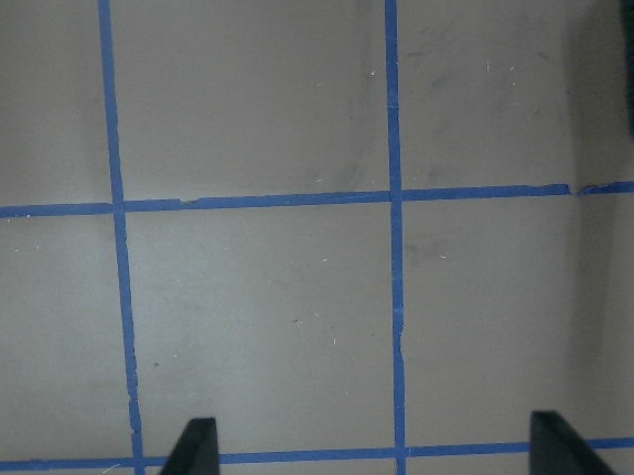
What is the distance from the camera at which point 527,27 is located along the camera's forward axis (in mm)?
431

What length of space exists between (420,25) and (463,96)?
0.070 m

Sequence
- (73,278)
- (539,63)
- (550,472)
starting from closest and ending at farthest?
(550,472) → (539,63) → (73,278)

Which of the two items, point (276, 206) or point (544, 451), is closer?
point (544, 451)

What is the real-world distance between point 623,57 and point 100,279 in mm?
496

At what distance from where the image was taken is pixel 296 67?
1.440 ft

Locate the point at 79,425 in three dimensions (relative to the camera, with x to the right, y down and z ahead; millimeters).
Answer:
(-219, 175, 477)

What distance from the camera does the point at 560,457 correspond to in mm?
123

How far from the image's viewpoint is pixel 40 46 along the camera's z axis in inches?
17.34

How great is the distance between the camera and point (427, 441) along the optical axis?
47.2 centimetres

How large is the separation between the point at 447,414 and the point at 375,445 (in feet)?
0.238

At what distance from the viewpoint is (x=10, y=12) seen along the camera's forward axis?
17.24 inches

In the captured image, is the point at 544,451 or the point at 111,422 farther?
the point at 111,422

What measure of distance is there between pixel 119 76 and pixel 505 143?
33.7 centimetres

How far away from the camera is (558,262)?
45.2 cm

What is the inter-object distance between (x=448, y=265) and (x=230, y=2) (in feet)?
0.961

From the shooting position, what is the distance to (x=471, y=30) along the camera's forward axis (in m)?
0.432

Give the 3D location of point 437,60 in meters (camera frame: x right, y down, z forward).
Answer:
(0.103, -0.152, 0.436)

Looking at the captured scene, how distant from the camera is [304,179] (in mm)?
449

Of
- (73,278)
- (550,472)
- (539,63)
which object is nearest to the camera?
(550,472)

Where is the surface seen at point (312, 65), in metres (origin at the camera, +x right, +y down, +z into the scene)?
(-0.004, -0.147, 0.438)

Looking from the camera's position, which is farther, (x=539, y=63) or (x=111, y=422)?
(x=111, y=422)

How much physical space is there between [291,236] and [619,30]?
33.2 centimetres
